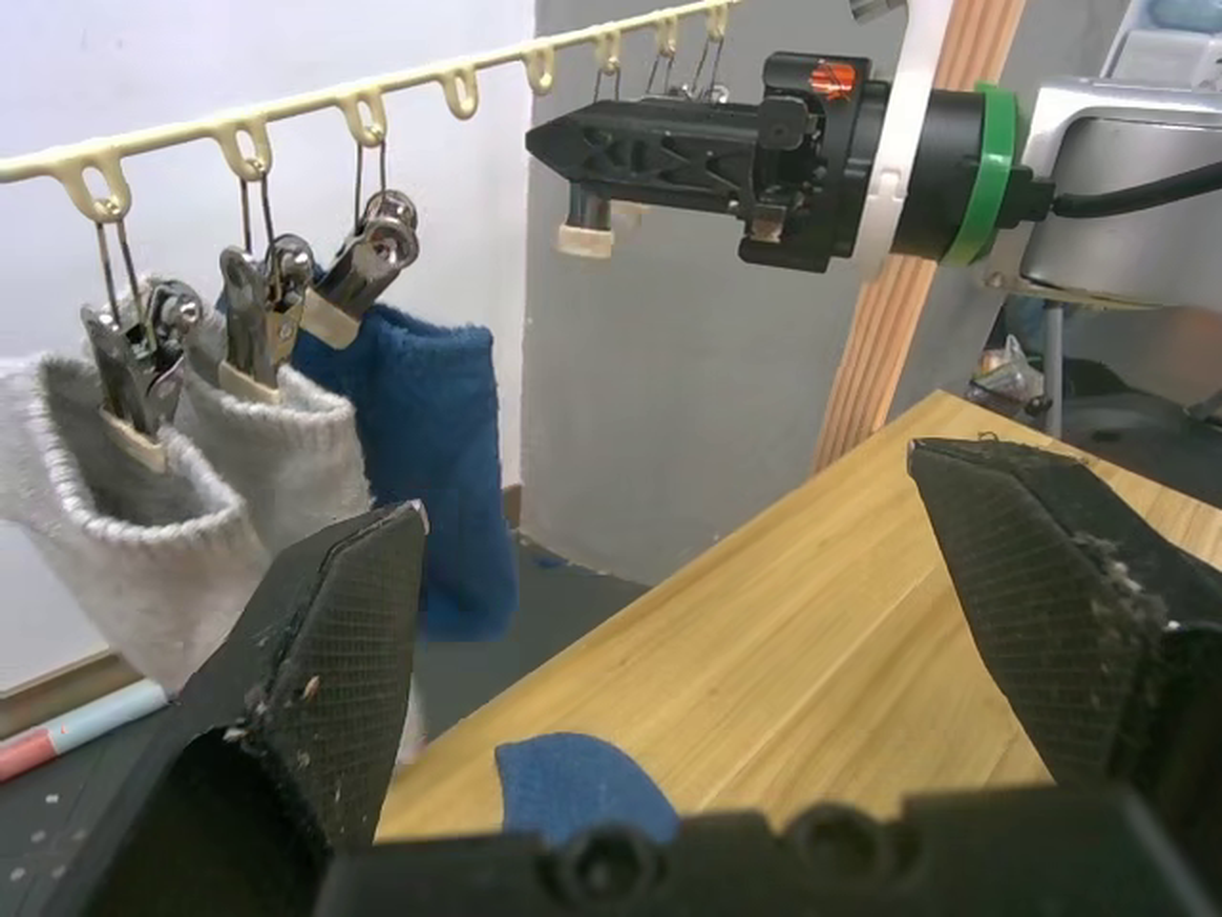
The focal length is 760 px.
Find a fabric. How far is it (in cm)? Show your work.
Location: (566, 782)
Opposite edges: (503, 789), (658, 787)
Span in the image = √((658 - 503)² + (789 - 787)²) = 155 px
True span ≈ 6.2 cm
Distance = focal length × true span / span in the image = 760 × 6.2 / 155 = 30.4 cm
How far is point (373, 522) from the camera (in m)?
0.093
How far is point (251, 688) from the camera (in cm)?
6.3
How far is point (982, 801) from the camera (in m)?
0.053
